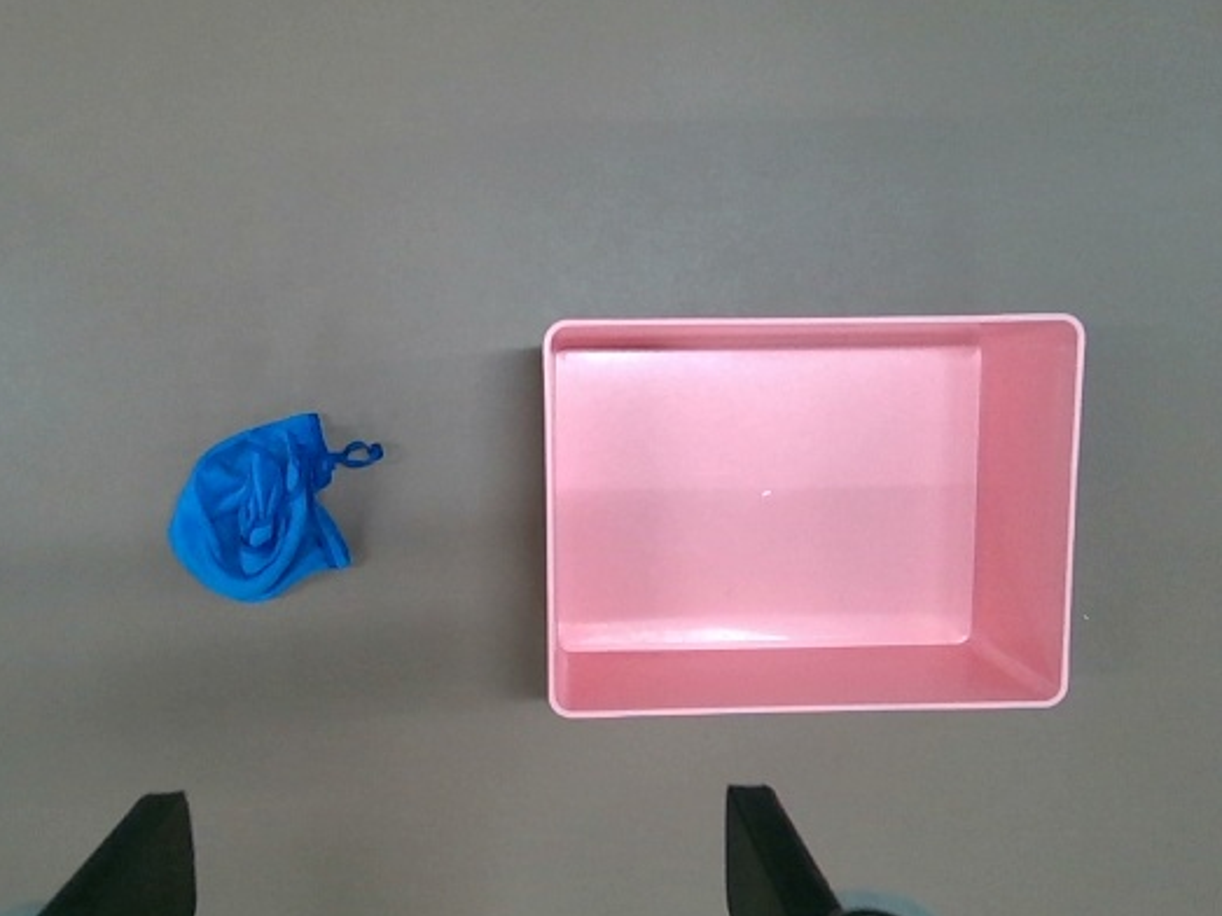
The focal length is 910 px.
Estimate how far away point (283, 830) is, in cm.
65.5
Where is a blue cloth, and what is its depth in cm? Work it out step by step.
Pixel: (251, 524)
Opposite edges: (243, 599), (297, 418)
Span in pixels = √((297 − 243)² + (599 − 418)²) = 189 px
Actual span ≈ 12.5 cm
Distance from the camera = focal length × actual span ÷ span in pixels = 910 × 12.5 ÷ 189 = 60.2 cm
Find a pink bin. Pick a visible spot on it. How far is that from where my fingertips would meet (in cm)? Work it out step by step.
Where the fingertips would meet: at (460, 805), depth ≈ 16.4 cm
Pink bin: at (807, 512), depth ≈ 62.9 cm
Ahead = object depth − fingertip depth = 62.9 − 16.4 = 46.5 cm
Right of the fingertips ≈ 21.1 cm
Down from the fingertips ≈ -3.4 cm
Total distance = √(ahead² + right² + down²) = √(46.5² + 21.1² + (-3.4)²) = 51.2 cm
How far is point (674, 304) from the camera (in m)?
0.616
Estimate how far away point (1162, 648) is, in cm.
64.0
